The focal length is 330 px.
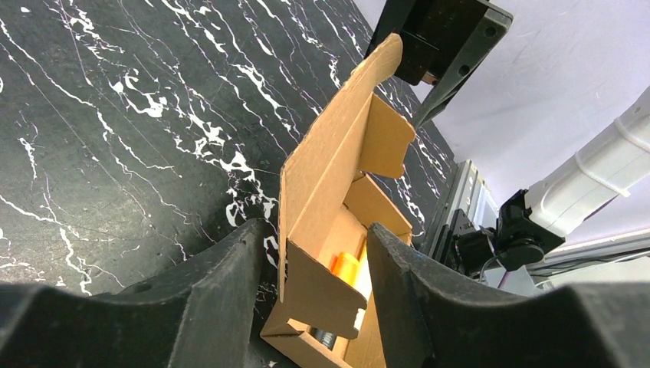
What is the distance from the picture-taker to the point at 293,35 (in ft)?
1.504

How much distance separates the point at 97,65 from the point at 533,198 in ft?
1.653

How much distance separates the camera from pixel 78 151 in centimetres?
22.2

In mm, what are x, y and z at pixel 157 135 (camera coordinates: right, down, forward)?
(-130, -42, 266)

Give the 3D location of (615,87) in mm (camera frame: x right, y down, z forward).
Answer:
(516, -173, 570)

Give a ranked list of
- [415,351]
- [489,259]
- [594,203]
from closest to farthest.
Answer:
[415,351] → [594,203] → [489,259]

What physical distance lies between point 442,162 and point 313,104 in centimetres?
34.3

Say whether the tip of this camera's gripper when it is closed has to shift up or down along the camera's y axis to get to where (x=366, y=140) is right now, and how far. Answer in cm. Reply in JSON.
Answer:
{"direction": "up", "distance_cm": 6.1}

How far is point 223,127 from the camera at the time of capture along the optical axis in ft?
1.032

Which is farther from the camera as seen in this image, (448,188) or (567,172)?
(448,188)

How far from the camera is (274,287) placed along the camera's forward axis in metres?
0.285

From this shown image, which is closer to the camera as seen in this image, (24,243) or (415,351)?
(415,351)

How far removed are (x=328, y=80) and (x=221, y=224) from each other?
0.289 m

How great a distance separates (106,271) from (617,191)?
50.4 centimetres

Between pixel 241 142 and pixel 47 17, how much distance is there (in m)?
0.170

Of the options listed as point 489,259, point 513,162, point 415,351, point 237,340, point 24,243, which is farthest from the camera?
point 513,162

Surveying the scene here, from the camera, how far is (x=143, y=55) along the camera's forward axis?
284 millimetres

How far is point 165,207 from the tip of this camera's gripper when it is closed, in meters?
0.150

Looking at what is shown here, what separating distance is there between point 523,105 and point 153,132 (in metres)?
0.666

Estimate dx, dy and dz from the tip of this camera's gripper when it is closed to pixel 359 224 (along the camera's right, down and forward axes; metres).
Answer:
(0.050, 0.026, 0.245)

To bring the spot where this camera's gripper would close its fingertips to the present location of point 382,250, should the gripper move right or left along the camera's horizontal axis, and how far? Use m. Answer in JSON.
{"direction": "right", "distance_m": 0.023}

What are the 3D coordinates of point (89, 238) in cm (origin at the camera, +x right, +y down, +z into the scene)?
(-14.5, 3.3, 20.7)

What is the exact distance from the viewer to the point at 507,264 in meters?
0.470

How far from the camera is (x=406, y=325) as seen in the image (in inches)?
2.62

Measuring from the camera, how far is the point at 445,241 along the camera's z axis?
54.2 cm

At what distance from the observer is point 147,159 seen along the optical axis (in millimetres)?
252

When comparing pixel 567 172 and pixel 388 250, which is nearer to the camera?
pixel 388 250
